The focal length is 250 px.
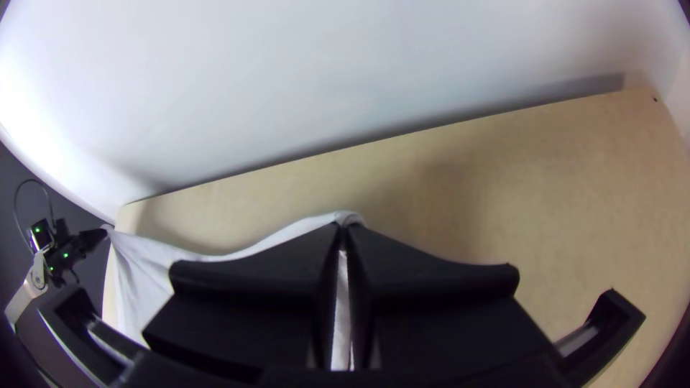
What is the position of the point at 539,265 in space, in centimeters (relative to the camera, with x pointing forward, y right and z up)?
(11.3, 12.7, -6.6)

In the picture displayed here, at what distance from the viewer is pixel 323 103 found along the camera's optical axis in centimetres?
23.4

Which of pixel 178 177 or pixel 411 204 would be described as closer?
pixel 411 204

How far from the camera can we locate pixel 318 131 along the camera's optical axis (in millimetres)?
268

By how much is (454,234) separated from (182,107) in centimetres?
28.9

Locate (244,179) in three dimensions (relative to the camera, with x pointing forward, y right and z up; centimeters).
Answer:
(28.1, -12.0, -1.9)

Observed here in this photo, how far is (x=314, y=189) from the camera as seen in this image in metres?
0.226

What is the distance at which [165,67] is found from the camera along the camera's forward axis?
18.0 cm

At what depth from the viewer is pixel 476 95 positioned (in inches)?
8.39

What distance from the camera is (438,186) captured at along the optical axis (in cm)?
17.5

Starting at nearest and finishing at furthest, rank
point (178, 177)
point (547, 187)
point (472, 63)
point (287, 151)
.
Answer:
point (547, 187) → point (472, 63) → point (287, 151) → point (178, 177)

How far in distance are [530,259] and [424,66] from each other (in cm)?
17.2

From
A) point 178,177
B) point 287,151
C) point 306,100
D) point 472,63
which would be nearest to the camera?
point 472,63

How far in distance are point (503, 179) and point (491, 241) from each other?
0.047 metres

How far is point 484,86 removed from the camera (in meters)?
0.203

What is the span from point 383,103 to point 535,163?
149 millimetres

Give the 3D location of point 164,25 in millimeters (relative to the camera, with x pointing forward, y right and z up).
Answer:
(142, -150, 117)

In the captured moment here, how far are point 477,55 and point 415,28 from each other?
2.47 inches

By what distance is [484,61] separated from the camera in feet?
0.587

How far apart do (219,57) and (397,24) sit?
0.150 m

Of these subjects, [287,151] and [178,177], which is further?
[178,177]

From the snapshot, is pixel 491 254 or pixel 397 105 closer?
pixel 491 254

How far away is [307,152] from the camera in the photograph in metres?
0.301
